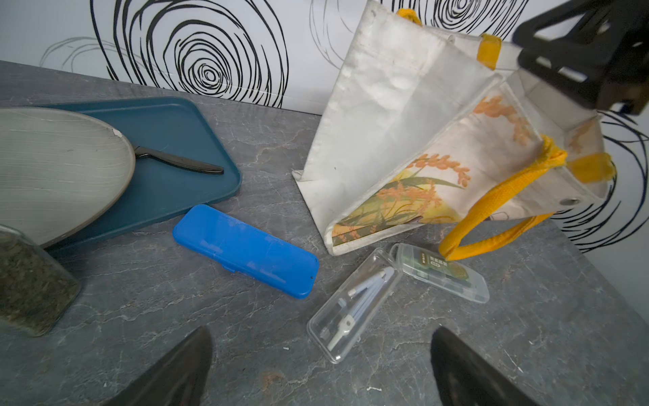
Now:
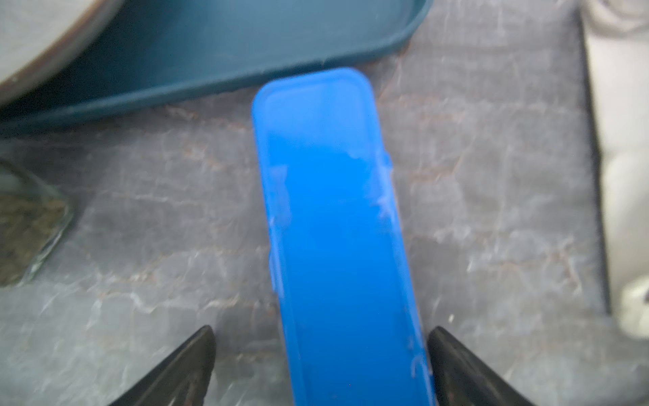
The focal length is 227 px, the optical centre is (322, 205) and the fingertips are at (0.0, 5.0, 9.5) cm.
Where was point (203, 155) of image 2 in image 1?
[156, 246]
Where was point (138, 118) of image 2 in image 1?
[117, 240]
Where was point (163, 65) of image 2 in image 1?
[131, 216]
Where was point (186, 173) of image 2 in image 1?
[147, 255]
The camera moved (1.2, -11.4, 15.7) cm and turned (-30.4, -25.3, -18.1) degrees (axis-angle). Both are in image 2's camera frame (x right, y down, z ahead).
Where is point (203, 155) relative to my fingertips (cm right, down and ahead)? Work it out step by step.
Match in image 1: (156, 246)
Lens distortion: small
Without the rotation = (156, 246) rotated by (30.4, 25.3, 18.1) degrees = (285, 91)
Shift in x = 285 - 203 = 82 px
Pixels from centre = 285 - 322 = -37 px
Depth = (focal length * move right - pixels from centre * move ahead) / shift = (227 * 1.2 - (-37) * 15.7) / 82 = (272.4 - (-580.9)) / 82 = 853.3 / 82 = 10.4 cm
Right of the camera ~ -5.5 cm
Down from the camera ~ -2.1 cm
From the fingertips = (right, down, depth) - fingertips = (-5.5, -2.1, 10.4) - (0.0, 5.0, 9.5) = (-5.5, -7.1, 0.9) cm
Between the fingers? no
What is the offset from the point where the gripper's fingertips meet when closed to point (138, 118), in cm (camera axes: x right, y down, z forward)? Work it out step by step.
Match in image 1: (117, 240)
Lens distortion: small
Without the rotation = (117, 240) rotated by (30.4, 25.3, 18.1) degrees = (258, 77)
Shift in x = 258 - 138 = 120 px
Pixels from centre = 258 - 322 = -64 px
Depth = (focal length * move right - pixels from centre * move ahead) / shift = (227 * 1.2 - (-64) * 15.7) / 120 = (272.4 - (-1004.8)) / 120 = 1277.2 / 120 = 10.6 cm
Right of the camera ~ -8.6 cm
Down from the camera ~ -3.8 cm
From the fingertips = (right, down, depth) - fingertips = (-8.6, -3.8, 10.6) - (0.0, 5.0, 9.5) = (-8.6, -8.8, 1.1) cm
Between the fingers? no
